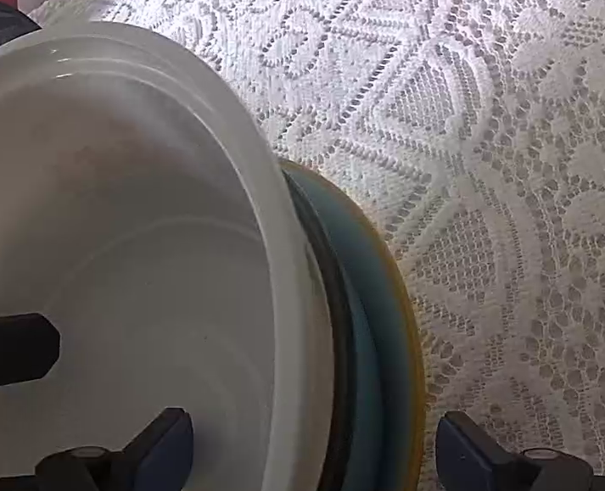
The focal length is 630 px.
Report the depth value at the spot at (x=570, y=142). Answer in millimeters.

Maybe 197 millimeters.

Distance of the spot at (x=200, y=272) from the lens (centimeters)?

Close to 15.0 centimeters.

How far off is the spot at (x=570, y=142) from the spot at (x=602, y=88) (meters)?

Roughly 0.025 meters.

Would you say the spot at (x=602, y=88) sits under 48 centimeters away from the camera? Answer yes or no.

Yes

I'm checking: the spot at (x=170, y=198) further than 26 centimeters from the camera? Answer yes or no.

No

